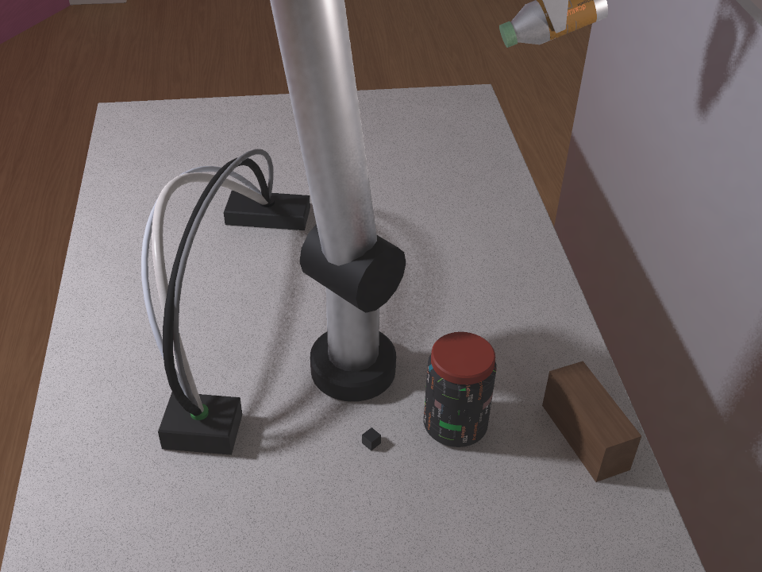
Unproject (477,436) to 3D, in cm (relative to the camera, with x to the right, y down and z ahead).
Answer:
(11.7, 18.2, 107.6)

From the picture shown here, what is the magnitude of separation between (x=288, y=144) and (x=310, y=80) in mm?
769

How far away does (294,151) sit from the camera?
1561 mm

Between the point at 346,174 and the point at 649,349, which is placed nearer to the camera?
the point at 346,174

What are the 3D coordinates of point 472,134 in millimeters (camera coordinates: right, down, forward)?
(166, -274, 1612)

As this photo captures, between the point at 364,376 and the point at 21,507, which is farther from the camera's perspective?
the point at 364,376

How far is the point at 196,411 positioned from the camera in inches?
41.51

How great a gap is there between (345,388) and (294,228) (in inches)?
14.34

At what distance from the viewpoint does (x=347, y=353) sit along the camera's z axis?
3.632 feet

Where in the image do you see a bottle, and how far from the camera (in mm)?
[541,25], 1105 mm

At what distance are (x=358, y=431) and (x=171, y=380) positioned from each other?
24.0cm

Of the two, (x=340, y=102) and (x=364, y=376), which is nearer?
(x=340, y=102)

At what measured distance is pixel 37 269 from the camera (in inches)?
99.71

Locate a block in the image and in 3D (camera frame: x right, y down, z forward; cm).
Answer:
(590, 421), at (24.5, 15.8, 103.6)

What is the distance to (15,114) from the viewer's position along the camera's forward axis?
314.8 cm

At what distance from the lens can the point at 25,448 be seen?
6.774 ft

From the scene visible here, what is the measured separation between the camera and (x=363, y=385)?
3.656 ft

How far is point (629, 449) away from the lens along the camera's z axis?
1030 millimetres

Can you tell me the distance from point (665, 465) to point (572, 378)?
0.532 m
